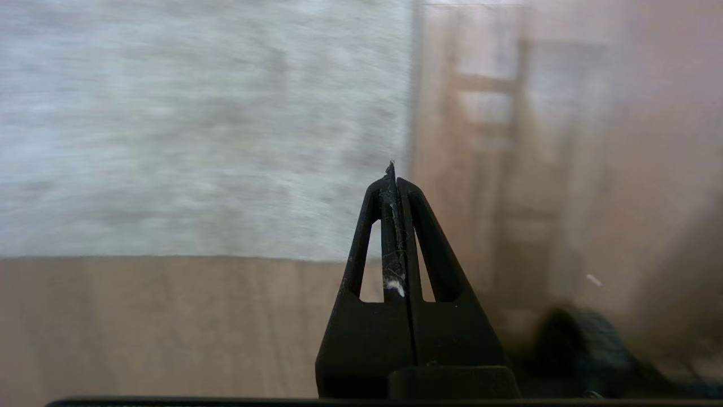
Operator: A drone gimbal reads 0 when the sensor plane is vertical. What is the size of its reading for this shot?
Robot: 71°
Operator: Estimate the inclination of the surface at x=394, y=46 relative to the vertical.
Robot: 88°
